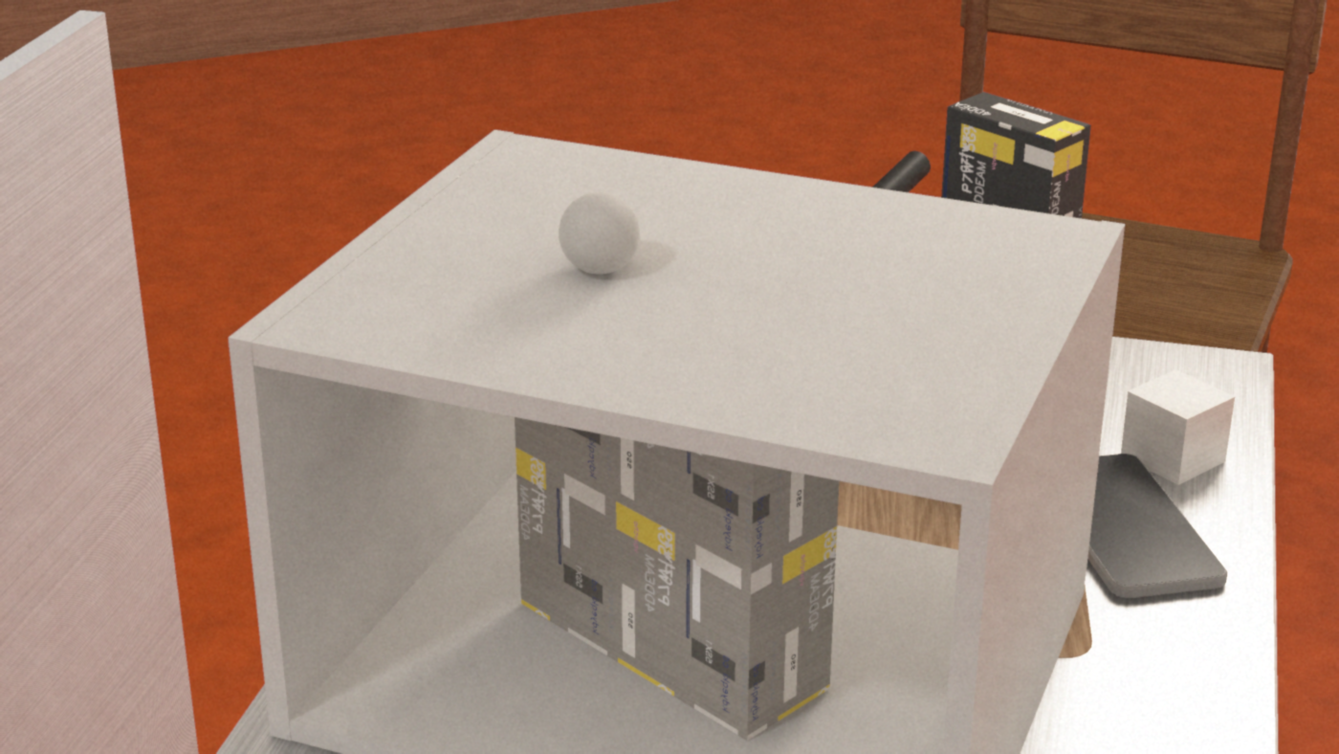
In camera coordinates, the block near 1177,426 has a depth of 1.30 metres.
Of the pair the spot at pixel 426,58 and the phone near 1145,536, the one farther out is the spot at pixel 426,58.
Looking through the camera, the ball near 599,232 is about 1.02 metres away.
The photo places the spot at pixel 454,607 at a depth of 1.17 metres.
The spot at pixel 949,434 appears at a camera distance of 0.90 metres.
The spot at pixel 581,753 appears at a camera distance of 1.05 metres.
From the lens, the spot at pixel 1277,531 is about 2.85 metres away.
